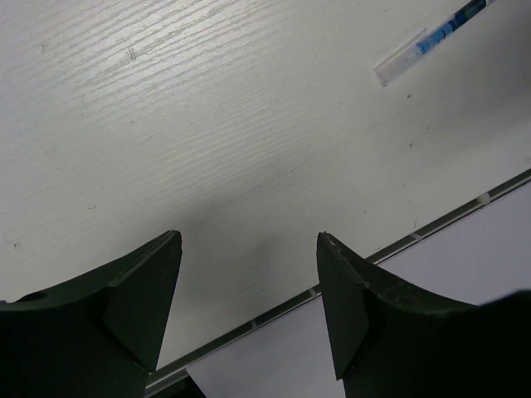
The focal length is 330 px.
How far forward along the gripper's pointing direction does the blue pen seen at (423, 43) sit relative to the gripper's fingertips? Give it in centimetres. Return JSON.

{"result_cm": 13.9}

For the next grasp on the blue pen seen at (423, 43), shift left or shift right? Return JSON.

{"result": "right"}

